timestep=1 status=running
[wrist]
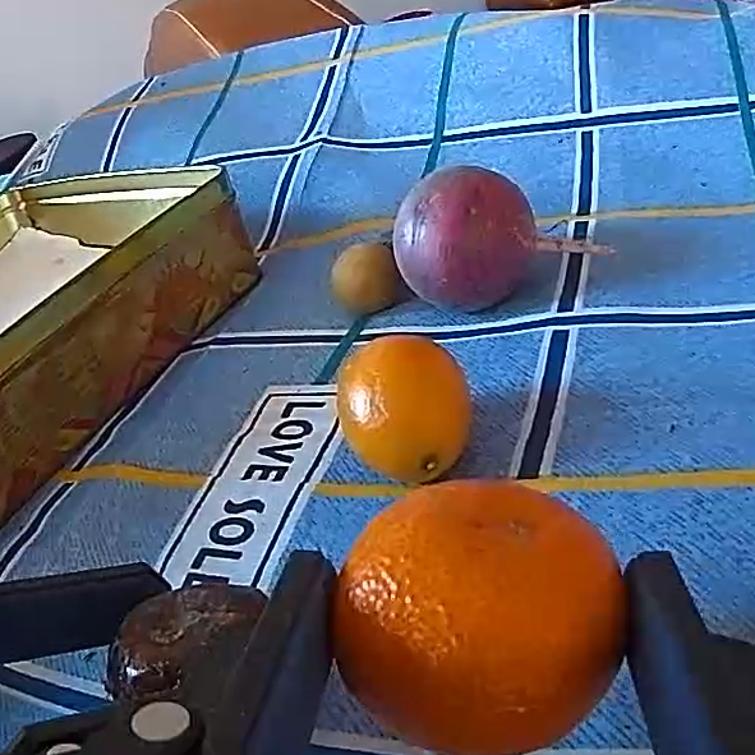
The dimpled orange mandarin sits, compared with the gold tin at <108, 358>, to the right in the photo.
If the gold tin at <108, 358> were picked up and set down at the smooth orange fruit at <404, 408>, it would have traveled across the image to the right.
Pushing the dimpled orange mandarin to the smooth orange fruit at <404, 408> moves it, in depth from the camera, farther
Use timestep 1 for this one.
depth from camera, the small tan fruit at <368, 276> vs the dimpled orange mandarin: farther
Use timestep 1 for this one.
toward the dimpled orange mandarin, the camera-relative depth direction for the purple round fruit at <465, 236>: closer
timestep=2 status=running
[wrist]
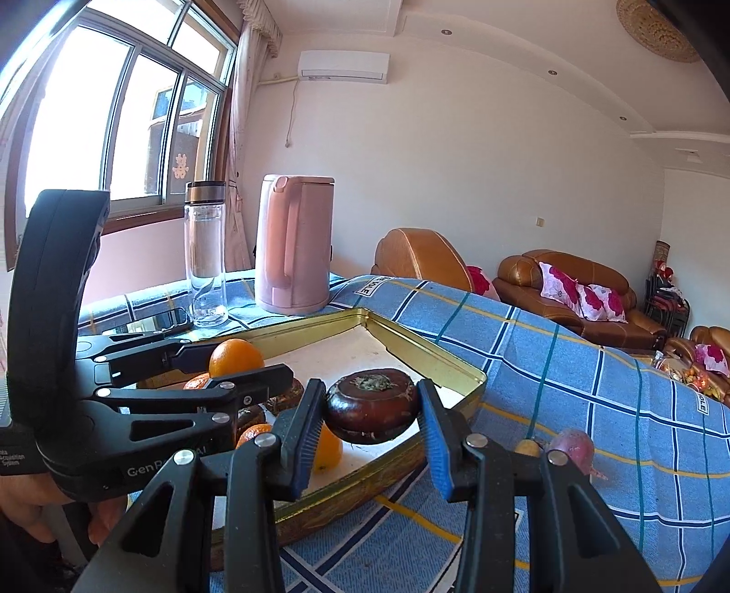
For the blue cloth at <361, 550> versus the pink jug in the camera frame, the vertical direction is down.
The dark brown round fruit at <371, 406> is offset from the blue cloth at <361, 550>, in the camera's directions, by 6 mm right, 113 mm up and 30 mm back.
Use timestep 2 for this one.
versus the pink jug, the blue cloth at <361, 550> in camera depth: closer
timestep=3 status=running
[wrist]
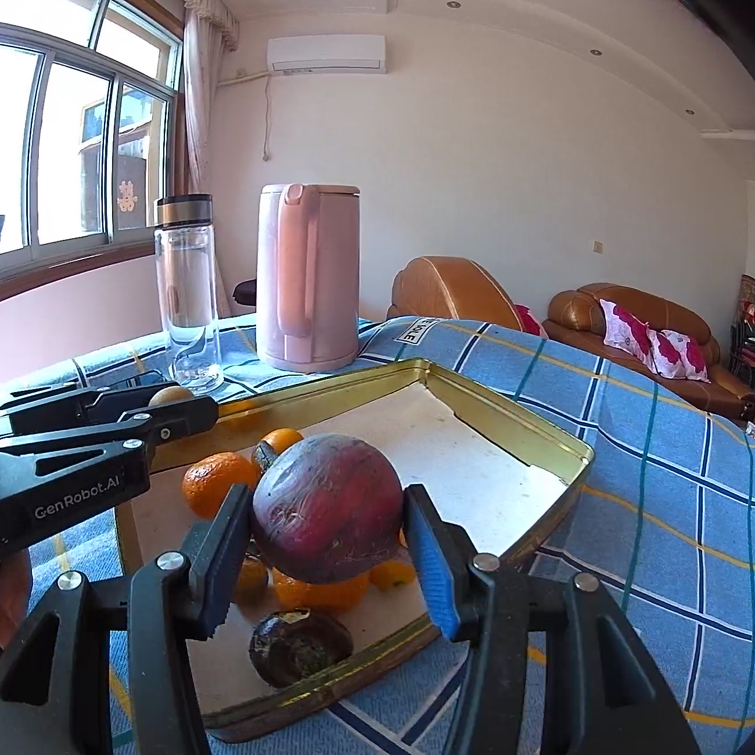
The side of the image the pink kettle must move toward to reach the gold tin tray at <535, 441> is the right.
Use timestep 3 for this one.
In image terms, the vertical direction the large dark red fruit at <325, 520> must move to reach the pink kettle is up.
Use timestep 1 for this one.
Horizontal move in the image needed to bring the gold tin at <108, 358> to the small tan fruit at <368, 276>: right.
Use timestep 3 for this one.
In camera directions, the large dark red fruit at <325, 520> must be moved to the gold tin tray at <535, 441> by 165 mm right, 0 mm up and 150 mm forward.
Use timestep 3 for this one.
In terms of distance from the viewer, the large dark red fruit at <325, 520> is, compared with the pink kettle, closer.
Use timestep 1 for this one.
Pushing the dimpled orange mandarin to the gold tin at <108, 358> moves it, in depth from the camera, farther
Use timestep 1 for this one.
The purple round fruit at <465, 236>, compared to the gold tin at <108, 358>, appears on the right side in the image.
